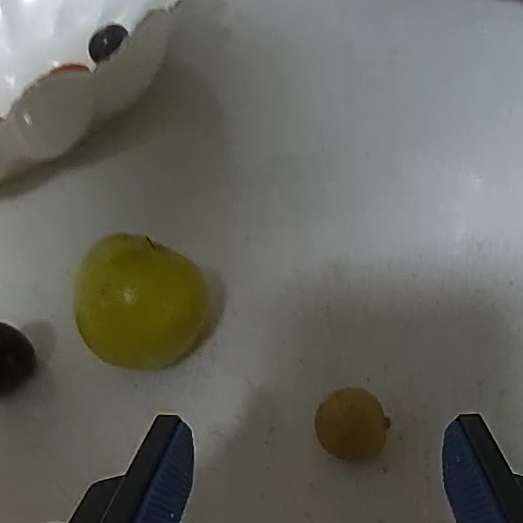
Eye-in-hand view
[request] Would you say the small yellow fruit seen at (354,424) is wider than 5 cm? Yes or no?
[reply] no
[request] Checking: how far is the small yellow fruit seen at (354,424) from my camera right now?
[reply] approx. 17.3 cm
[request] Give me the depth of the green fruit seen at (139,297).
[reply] approx. 18.1 cm
